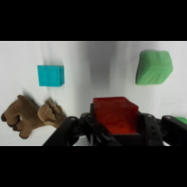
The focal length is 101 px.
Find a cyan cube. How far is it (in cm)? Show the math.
Pixel: (51, 75)
Endpoints: (50, 65), (50, 86)
Size in the image = 86 - 65 = 21 px
Physical size ≈ 5.5 cm
Distance from the camera = focal length * physical size / size in the image = 101 * 5.5 / 21 = 26.5 cm
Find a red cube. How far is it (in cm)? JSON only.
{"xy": [115, 114], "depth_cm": 12.6}
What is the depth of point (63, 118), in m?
0.33
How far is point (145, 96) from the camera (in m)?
0.34
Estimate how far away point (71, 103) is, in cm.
33.9
